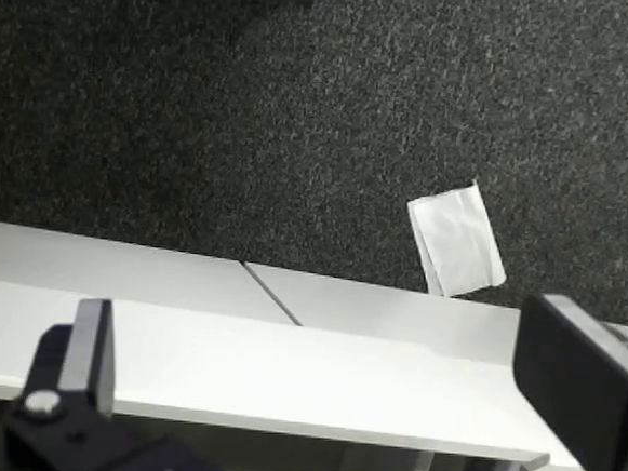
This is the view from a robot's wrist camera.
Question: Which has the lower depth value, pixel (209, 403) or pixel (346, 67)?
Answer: pixel (209, 403)

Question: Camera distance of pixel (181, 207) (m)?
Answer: 1.29

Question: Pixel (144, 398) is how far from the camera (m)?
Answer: 0.42

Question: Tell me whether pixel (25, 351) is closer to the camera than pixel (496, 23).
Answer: Yep

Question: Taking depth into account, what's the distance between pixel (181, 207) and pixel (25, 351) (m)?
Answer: 0.86

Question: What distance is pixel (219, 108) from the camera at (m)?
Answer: 1.26

